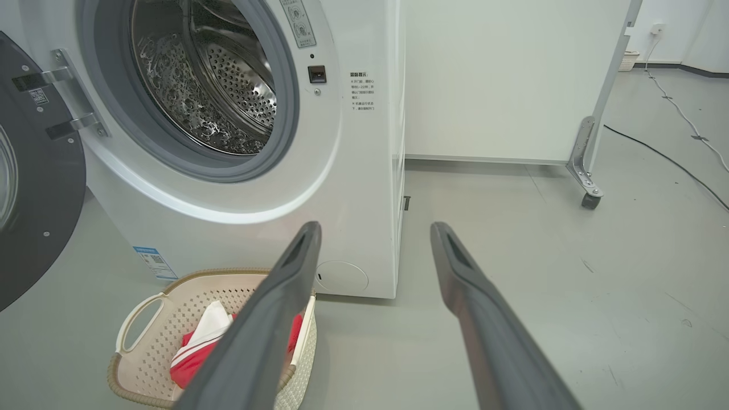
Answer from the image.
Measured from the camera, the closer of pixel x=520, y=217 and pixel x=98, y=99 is pixel x=98, y=99.
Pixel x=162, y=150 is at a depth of 43.6 centimetres.
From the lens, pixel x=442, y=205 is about 84.0 centimetres away.
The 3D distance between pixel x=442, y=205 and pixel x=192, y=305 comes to 66.6 centimetres.
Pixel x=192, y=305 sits 50.2 centimetres from the camera.
